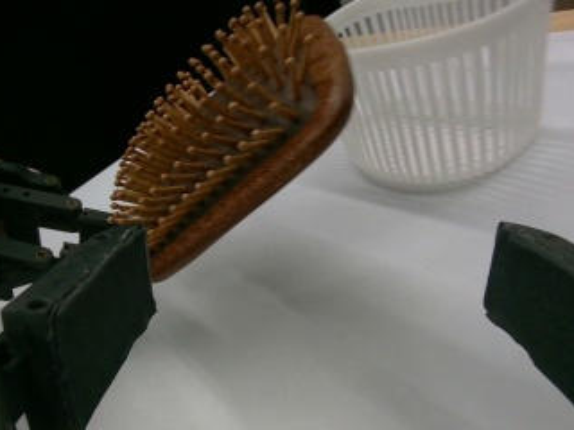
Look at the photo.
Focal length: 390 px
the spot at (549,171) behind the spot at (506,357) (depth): 6.3 cm
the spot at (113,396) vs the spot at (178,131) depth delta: 4.2 cm
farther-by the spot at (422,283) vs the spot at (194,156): 3.1 cm
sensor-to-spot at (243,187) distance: 14.2 cm
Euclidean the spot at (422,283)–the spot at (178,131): 13.7 cm
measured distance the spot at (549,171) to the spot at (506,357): 11.9 cm
